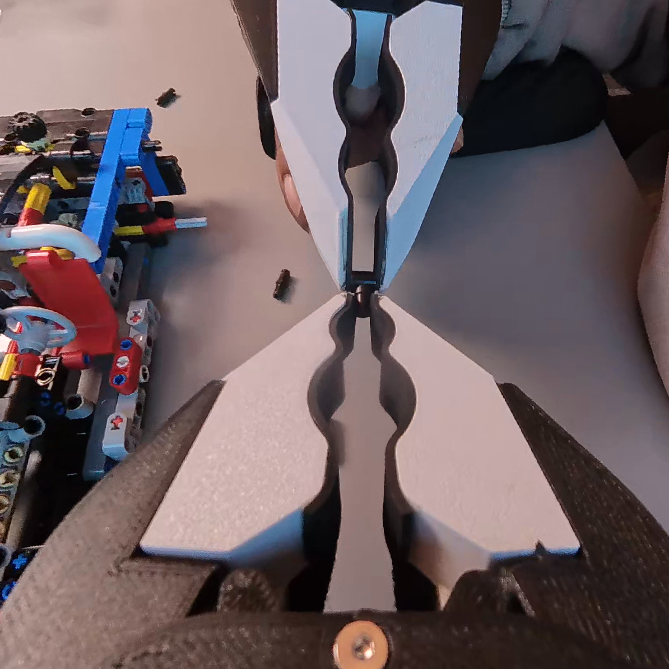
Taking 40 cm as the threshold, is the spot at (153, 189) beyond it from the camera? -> No.
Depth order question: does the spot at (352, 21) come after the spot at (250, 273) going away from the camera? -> No.
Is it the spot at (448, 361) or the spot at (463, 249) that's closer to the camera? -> The spot at (448, 361).
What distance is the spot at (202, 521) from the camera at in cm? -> Roughly 7 cm.
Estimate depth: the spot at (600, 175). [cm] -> Roughly 26 cm.
